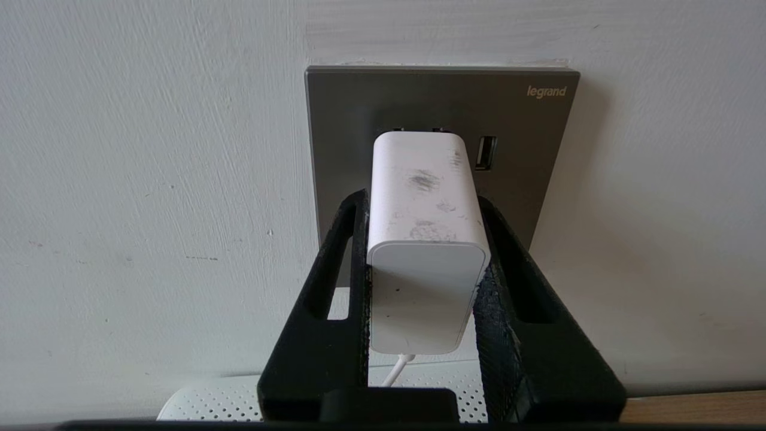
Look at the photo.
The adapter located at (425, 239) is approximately 3cm in width.
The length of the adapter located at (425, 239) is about 7cm.
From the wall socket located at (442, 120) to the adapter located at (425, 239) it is 5cm.
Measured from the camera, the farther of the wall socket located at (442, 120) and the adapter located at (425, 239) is the wall socket.
